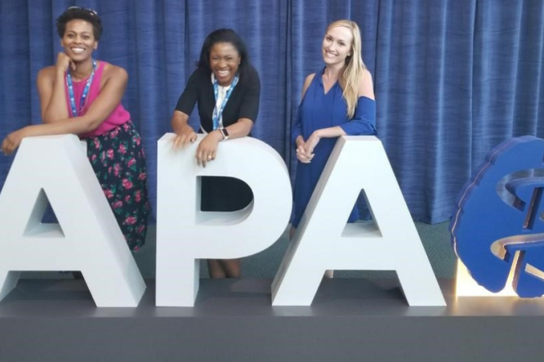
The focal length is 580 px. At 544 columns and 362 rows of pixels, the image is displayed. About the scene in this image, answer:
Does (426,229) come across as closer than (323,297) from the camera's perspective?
No

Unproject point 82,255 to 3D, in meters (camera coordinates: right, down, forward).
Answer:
(-0.57, 0.23, 1.79)

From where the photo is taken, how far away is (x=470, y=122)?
3593 millimetres

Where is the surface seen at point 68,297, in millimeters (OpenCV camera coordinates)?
(-652, 371, 1884)

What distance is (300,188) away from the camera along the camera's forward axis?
91.9 inches

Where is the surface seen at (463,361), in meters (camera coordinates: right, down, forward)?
(0.59, 0.55, 1.80)

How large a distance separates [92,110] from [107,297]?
0.62 metres

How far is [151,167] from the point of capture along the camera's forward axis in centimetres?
362

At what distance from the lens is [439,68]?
348 centimetres

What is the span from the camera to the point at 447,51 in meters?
3.56

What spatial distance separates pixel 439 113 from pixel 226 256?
2178 millimetres

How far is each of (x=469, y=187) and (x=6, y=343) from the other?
57.9 inches

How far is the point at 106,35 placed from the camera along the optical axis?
11.2 ft

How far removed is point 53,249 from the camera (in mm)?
1777

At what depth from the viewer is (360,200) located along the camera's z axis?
369 centimetres

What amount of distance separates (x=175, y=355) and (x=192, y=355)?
5cm

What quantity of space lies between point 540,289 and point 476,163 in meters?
2.02

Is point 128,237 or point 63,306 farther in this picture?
point 128,237

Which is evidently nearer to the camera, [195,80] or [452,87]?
[195,80]

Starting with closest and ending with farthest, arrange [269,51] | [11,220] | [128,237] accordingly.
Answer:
[11,220] → [128,237] → [269,51]

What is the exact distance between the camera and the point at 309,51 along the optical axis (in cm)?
347

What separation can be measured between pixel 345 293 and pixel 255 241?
1.20 feet

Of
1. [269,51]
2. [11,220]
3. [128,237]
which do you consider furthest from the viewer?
[269,51]
